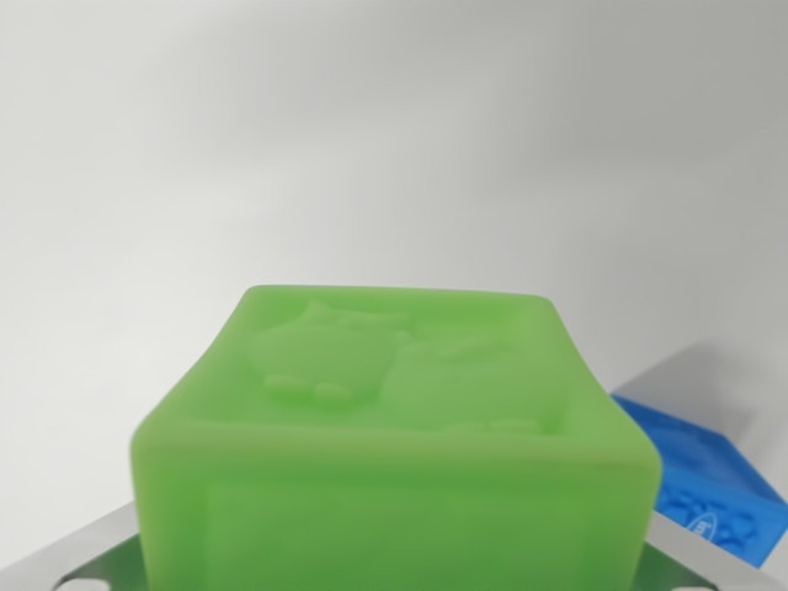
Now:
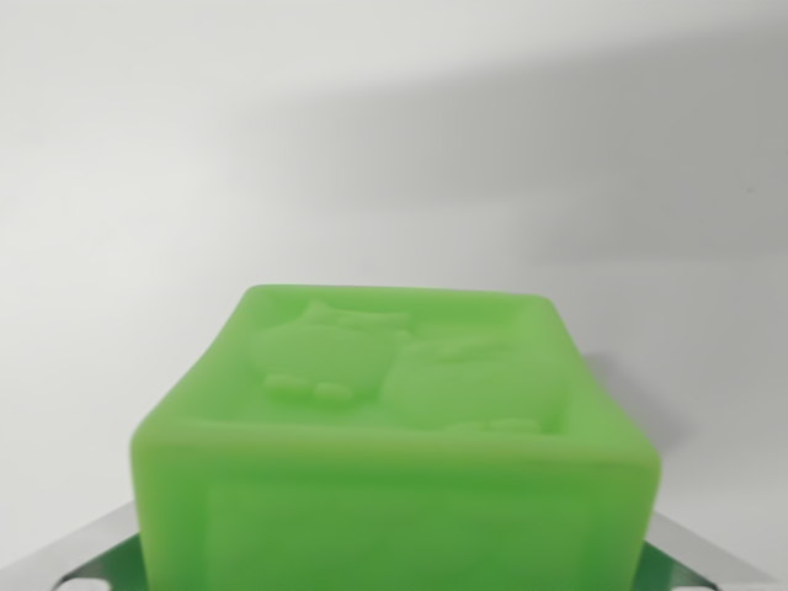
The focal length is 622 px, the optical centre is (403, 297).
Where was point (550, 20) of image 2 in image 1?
[532, 54]
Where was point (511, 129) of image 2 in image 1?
[530, 166]
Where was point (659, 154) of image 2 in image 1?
[683, 136]
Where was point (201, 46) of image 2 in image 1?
[224, 198]
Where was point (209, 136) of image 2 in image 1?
[258, 272]
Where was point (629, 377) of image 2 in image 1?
[730, 353]
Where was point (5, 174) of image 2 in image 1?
[97, 367]
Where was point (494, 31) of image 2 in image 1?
[481, 85]
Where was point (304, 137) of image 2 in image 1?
[341, 243]
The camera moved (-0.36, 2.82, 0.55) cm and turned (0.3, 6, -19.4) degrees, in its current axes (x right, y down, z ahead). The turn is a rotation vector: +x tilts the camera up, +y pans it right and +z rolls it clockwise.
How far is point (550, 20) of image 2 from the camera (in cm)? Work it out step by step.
Same point in image 1: (532, 54)
Lens distortion: small
With the camera's turn undone = (532, 54) rotated by (-0.3, -6, 19.4) degrees = (537, 108)
Shift in y = 108 − 20 = 88 px
Pixels from centre = 108 − 297 = -189 px
Depth = (focal length × move down − pixels from centre × move ahead) ÷ shift = (622 × 2.82 − (-189) × 0.55) ÷ 88 = (1754.04 − (-103.95)) ÷ 88 = 1857.99 ÷ 88 = 21.1 cm
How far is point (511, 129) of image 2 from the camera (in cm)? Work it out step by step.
Same point in image 1: (530, 166)
Lens distortion: small
With the camera's turn undone = (530, 166) rotated by (-0.3, -6, 19.4) degrees = (499, 210)
Shift in y = 210 − 129 = 81 px
Pixels from centre = 210 − 297 = -87 px
Depth = (focal length × move down − pixels from centre × move ahead) ÷ shift = (622 × 2.82 − (-87) × 0.55) ÷ 81 = (1754.04 − (-47.85)) ÷ 81 = 1801.89 ÷ 81 = 22.2 cm
